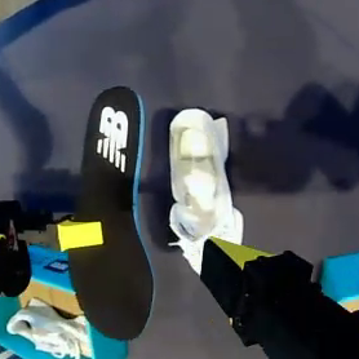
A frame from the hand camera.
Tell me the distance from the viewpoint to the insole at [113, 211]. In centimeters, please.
24.2 centimeters
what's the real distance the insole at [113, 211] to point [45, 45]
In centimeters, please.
50.9 centimeters
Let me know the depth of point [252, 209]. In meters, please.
0.472 meters
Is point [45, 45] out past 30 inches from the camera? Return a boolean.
False
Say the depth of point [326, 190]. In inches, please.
17.0 inches
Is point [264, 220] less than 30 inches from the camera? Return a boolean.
True
